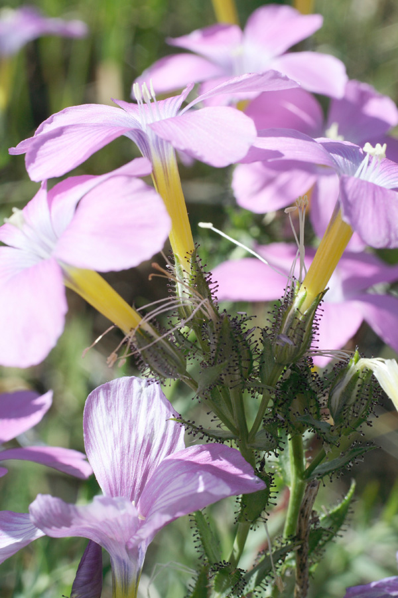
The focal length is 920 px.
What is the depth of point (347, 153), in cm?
11.3
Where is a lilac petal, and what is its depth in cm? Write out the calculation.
Pixel: (193, 484)
Edge pixels: (138, 509), (246, 461)
Size in pixels = √((246 - 138)² + (509 - 461)²) = 118 px
True size ≈ 1.3 cm
Depth = focal length · true size / size in pixels = 920 · 1.3 / 118 = 10.1 cm
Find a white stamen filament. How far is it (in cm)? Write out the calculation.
Pixel: (239, 244)
Edge pixels: (199, 222), (285, 274)
Size in pixels = √((285 - 199)² + (274 - 222)²) = 100 px
True size ≈ 1.2 cm
Depth = focal length · true size / size in pixels = 920 · 1.2 / 100 = 11.0 cm
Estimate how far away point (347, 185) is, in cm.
10.0
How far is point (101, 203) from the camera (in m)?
0.10
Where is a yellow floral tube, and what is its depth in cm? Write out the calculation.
Pixel: (174, 208)
Edge pixels: (164, 161), (189, 270)
Size in pixels = √((189 - 164)² + (270 - 161)²) = 112 px
True size ≈ 1.3 cm
Depth = focal length · true size / size in pixels = 920 · 1.3 / 112 = 10.7 cm
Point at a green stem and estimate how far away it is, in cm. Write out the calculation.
Pixel: (295, 484)
Edge pixels: (291, 535), (299, 434)
Size in pixels = √((299 - 291)² + (535 - 434)²) = 101 px
True size ≈ 1.2 cm
Depth = focal length · true size / size in pixels = 920 · 1.2 / 101 = 10.9 cm
